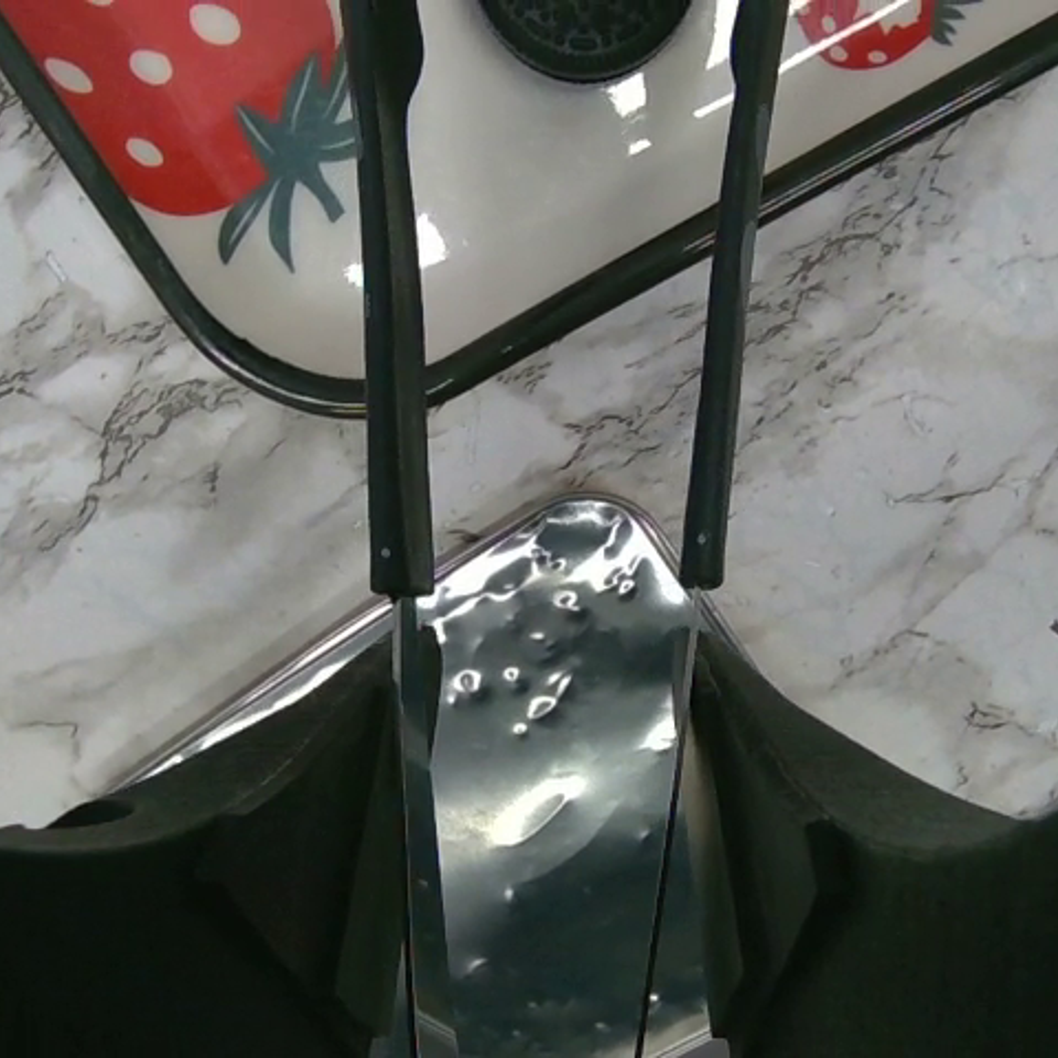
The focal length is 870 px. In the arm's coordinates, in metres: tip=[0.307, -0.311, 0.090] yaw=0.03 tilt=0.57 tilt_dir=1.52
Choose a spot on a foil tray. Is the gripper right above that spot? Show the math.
Foil tray: pixel (554, 618)
Spot straight below the gripper: (552, 530)
Offset right in the picture: about 0.000 m
Offset up in the picture: about -0.024 m
Picture right, in the arm's axes = (cos(yaw), sin(yaw)) = (cos(0.03), sin(0.03)) = (1.000, 0.030)
Picture up, in the arm's axes = (-sin(yaw), cos(yaw)) = (-0.030, 1.000)
Move = offset right * picture right + offset up * picture up = 0.000 * (1.000, 0.030) + (-0.024) * (-0.030, 1.000) = (0.001, -0.024) m
Goal = tip + move = (0.307, -0.311) + (0.001, -0.024) = (0.308, -0.335) m
Distance to move = sqrt(0.001^2 + (-0.024)^2) = 0.024 m
Lined up (within 0.02 m)? 0.024 >= 0.02, so no
